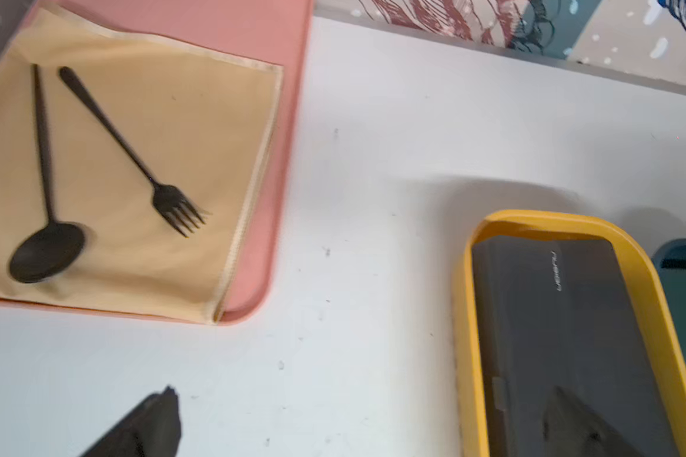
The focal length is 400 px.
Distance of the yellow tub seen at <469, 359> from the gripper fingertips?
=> 213 millimeters.
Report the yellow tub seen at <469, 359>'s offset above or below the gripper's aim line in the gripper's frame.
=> Down: 144 millimeters.
